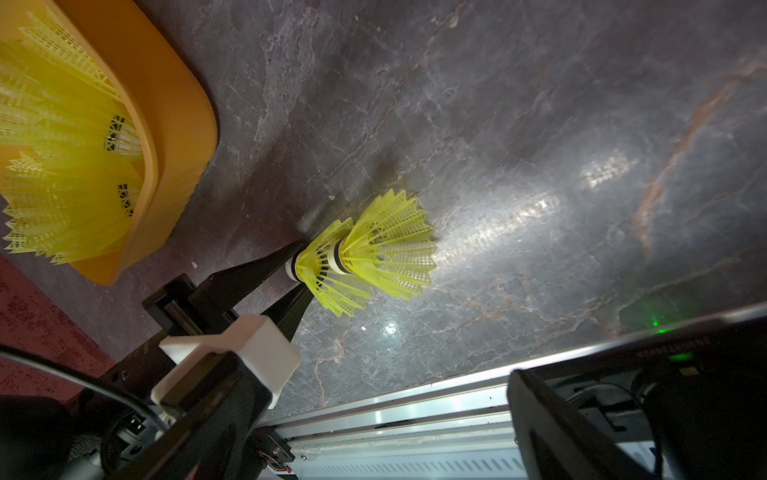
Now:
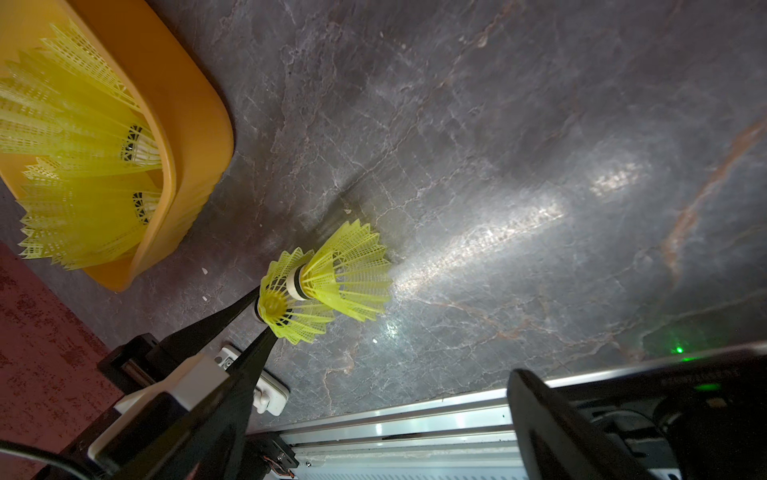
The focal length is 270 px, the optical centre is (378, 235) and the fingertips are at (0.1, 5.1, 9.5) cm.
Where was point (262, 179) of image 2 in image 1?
[247, 169]
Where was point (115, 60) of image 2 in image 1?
[94, 48]
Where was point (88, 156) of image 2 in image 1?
[69, 146]
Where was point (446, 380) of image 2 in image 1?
[433, 365]
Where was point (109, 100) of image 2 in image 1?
[89, 90]
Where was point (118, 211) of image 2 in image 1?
[102, 202]
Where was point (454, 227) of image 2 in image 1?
[434, 209]
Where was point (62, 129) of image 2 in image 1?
[42, 118]
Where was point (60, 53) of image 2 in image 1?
[39, 42]
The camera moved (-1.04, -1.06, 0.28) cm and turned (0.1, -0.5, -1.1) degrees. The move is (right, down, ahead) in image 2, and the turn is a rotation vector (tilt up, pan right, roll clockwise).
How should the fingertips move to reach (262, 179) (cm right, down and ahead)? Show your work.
Match in image 1: (247, 169)
Lens distortion: small, but non-square pixels can throw off triangulation
Depth ≈ 22.7 cm
Right of the camera ≈ -9.8 cm
Down from the camera ≈ -4.3 cm
From the fingertips = (right, down, depth) - fingertips = (-9.8, -4.3, 22.7) - (0.1, 5.1, 9.5) = (-9.9, -9.4, 13.2) cm
Between the fingers? no
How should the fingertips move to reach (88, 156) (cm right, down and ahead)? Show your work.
Match in image 1: (69, 146)
Lens distortion: small
With the camera's turn undone = (69, 146) rotated by (-0.1, 0.5, 1.1) degrees = (76, 142)
Parallax in y = 142 - 156 = -14 px
Pixels from centre = 142 - 235 = -93 px
Depth = (focal length · move down - pixels from centre · move ahead) / parallax = (270 · (-1.06) - (-93) · 0.28) / (-14) = (-286.2 - (-26.04)) / (-14) = -260.16 / (-14) = 18.6 cm
Right of the camera ≈ -20.1 cm
Down from the camera ≈ -5.0 cm
From the fingertips = (right, down, depth) - fingertips = (-20.1, -5.0, 18.6) - (0.1, 5.1, 9.5) = (-20.2, -10.1, 9.1) cm
Between the fingers? no
